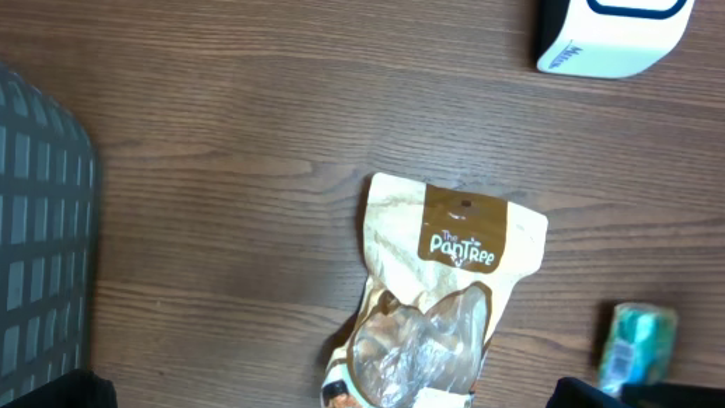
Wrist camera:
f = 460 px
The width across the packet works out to 5 cm.
